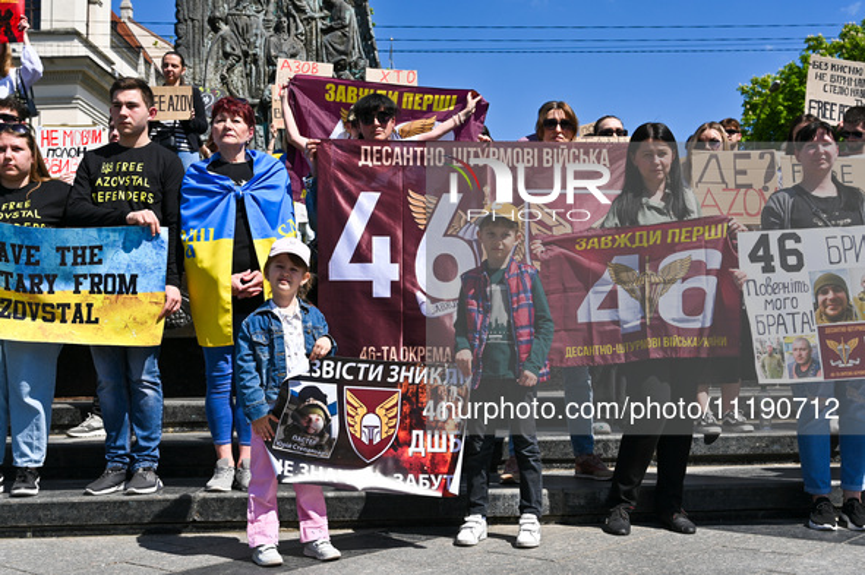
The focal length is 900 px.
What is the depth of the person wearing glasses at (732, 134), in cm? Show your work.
Edge pixels: (727, 118), (738, 149)
Physical size ~ 33.7 cm
Apparent size = sqrt((738 - 727)**2 + (149 - 118)**2) = 33 px
Depth = focal length * physical size / apparent size = 900 * 33.7 / 33 = 919.1 cm
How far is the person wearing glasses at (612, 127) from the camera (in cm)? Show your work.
Edge pixels: (592, 130), (627, 131)
Physical size ~ 30.0 cm
Apparent size = sqrt((627 - 592)**2 + (131 - 130)**2) = 35 px
Depth = focal length * physical size / apparent size = 900 * 30.0 / 35 = 771.4 cm
